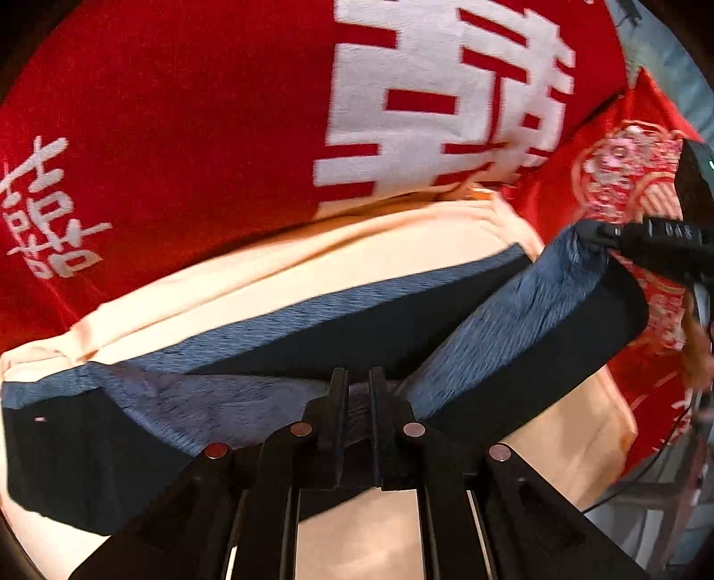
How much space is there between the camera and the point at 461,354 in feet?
0.63

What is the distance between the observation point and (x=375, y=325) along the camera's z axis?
235 millimetres

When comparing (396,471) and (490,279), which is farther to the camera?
(490,279)

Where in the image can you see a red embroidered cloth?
(625, 179)

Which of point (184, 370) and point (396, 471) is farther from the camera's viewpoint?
point (184, 370)

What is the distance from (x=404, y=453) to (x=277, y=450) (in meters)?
0.04

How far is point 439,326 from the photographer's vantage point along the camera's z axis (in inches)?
9.43

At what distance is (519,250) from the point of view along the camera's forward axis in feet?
0.98

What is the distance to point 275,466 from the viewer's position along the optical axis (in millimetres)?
65

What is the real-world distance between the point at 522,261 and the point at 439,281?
0.425ft

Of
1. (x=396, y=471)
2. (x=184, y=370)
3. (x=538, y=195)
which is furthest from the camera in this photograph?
(x=538, y=195)

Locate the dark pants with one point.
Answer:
[513,321]

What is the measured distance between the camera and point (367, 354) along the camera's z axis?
223mm

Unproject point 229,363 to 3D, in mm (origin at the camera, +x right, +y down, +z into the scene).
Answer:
(-111, 51, 213)

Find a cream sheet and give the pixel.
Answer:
[357,254]

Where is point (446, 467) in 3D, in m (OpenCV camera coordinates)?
(0.025, 0.046, 0.065)

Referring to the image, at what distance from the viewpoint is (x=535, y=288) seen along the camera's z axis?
207 millimetres

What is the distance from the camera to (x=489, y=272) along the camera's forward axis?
0.27m

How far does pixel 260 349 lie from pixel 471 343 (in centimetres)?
16.9

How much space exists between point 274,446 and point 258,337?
0.16 m
